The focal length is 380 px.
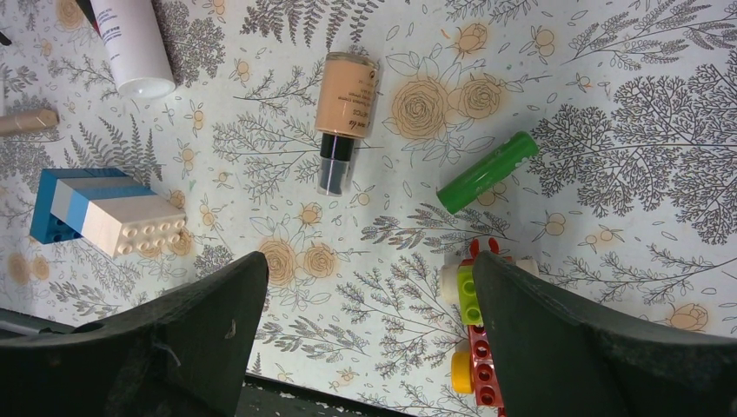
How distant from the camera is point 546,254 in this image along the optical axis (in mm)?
249

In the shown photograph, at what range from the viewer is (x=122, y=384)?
0.207 feet

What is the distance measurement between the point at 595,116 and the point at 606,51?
0.039 metres

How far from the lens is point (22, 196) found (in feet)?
1.390

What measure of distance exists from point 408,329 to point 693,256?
0.615 ft

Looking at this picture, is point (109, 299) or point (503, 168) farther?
point (109, 299)

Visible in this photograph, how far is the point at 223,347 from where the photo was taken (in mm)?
104

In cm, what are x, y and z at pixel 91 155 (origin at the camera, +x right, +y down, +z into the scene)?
(-28.6, -5.8, 38.0)

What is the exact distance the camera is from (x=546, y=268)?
0.820 ft

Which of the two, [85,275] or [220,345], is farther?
[85,275]

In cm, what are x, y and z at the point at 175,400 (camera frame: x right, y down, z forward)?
(-4.2, 4.0, 8.0)

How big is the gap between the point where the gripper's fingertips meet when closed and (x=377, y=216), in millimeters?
137

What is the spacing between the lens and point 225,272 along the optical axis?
0.116 meters

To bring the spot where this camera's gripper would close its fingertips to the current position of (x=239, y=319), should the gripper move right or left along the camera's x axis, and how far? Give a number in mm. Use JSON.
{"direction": "left", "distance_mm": 40}

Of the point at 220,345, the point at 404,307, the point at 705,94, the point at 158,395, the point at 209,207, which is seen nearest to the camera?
the point at 158,395

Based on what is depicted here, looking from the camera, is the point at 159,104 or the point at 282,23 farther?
the point at 159,104

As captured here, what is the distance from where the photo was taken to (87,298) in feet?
1.334

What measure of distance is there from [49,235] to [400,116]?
31.4cm

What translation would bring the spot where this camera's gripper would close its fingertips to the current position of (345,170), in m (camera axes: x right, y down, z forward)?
(-0.018, -0.048, 0.120)

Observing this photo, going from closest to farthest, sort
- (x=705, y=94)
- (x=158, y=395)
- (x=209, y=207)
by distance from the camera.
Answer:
(x=158, y=395), (x=705, y=94), (x=209, y=207)

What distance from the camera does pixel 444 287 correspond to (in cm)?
24.8

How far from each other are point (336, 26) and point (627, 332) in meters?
0.275

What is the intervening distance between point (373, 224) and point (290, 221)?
0.236 feet

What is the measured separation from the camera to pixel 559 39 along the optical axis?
0.761 feet

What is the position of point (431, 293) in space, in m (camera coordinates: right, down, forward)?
(0.044, 0.059, 0.278)

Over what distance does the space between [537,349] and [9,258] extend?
0.591m

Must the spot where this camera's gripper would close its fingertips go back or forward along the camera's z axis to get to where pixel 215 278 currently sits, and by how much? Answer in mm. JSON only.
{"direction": "back", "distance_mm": 39}
